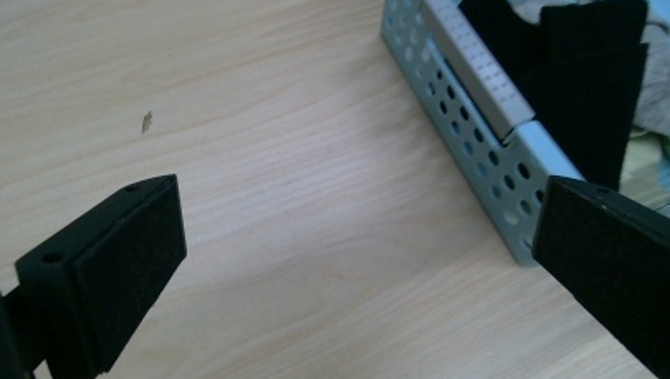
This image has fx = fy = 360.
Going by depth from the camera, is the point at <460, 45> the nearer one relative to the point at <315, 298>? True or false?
true
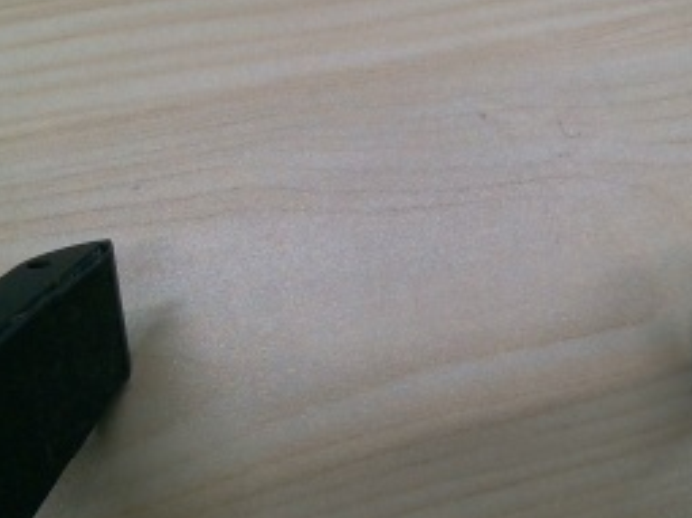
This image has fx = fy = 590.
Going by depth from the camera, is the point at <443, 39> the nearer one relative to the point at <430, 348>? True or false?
false
